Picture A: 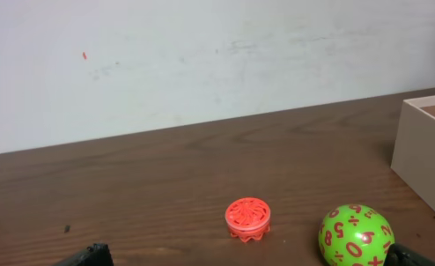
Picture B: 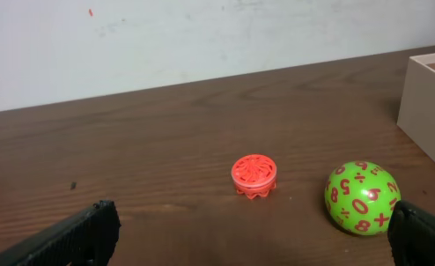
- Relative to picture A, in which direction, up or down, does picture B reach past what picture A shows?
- down
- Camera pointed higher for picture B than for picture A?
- no
